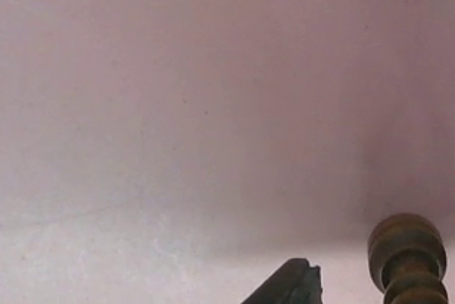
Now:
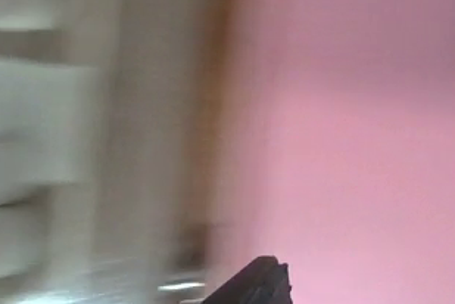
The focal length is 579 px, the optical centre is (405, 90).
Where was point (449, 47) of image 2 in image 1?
out of view
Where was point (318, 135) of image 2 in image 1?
out of view
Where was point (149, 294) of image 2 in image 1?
out of view
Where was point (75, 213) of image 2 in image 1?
out of view
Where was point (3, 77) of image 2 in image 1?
out of view
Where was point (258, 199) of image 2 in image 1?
out of view
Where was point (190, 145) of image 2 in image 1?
out of view
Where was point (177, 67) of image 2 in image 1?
out of view
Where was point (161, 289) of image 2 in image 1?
out of view
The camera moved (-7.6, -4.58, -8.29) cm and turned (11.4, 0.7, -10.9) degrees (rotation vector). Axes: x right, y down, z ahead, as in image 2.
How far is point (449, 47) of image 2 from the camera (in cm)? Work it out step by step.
Same point in image 1: out of view, so can't triangulate
Estimated depth ≈ 17.9 cm
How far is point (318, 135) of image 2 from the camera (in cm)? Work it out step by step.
Same point in image 1: out of view, so can't triangulate
Estimated depth ≈ 17.7 cm
